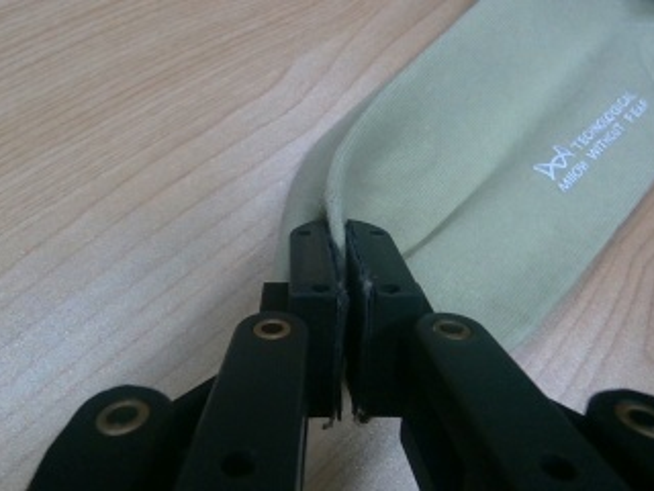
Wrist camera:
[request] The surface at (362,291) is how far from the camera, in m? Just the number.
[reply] 0.079
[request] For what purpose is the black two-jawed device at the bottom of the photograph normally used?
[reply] Grasping and holding objects
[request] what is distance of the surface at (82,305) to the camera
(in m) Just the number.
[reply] 0.106
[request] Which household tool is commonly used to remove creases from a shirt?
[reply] A clothes iron
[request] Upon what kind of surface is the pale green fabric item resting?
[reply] A light wood-grain surface
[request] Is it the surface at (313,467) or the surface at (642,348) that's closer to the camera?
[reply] surface at (313,467)
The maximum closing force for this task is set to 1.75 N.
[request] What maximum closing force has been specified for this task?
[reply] The maximum closing force has been specified as 1.75 N.
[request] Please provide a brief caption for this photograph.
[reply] A black gripper pinches a pale green fabric item bearing white printed lettering.
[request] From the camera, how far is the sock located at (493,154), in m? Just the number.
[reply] 0.123
